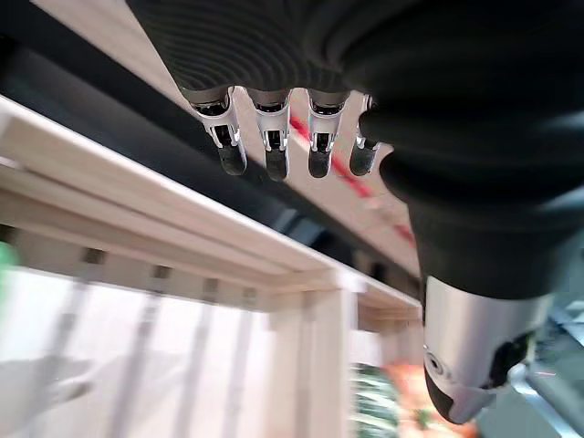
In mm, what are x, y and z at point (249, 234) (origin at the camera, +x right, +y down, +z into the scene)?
(-60, -1, 348)

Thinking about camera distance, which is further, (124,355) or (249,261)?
(249,261)

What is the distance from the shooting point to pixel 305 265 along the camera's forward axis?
1.400 ft

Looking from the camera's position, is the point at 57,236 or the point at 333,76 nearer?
the point at 333,76

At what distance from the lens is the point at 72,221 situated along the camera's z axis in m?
0.29

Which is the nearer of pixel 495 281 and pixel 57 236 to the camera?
pixel 495 281

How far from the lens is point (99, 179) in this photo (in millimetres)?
253

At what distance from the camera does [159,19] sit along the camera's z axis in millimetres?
65

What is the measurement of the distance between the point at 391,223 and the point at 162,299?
13.75 inches

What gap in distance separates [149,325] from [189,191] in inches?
7.03

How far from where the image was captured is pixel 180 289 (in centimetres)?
37.4

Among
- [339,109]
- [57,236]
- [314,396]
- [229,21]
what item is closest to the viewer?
[229,21]

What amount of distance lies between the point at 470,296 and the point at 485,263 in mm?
10

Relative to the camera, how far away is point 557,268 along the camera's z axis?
6.4 cm

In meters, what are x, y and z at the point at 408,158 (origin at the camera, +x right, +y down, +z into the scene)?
(0.025, -0.017, 0.064)

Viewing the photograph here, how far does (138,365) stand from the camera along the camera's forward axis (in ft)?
1.06

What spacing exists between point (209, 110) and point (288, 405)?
40.9 centimetres

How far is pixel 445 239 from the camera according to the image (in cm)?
6.8

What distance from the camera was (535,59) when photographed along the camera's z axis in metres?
0.04

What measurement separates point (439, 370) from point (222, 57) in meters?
0.11

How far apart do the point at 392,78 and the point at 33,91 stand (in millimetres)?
289

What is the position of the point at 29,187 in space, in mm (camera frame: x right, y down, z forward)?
(-240, -44, 254)

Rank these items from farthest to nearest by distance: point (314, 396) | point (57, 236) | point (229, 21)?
point (314, 396), point (57, 236), point (229, 21)
